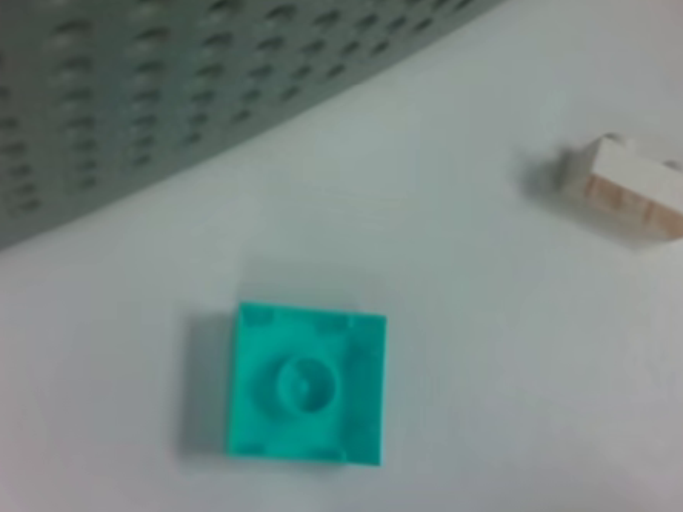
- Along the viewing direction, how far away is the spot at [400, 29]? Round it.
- 0.18 m
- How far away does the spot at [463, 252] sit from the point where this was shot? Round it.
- 0.22 m
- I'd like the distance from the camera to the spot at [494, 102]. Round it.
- 0.23 m
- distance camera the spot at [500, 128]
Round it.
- 0.23 m
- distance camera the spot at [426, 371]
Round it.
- 0.21 m
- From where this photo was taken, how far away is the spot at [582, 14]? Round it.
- 0.24 m
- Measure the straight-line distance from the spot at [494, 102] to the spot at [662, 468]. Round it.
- 0.09 m
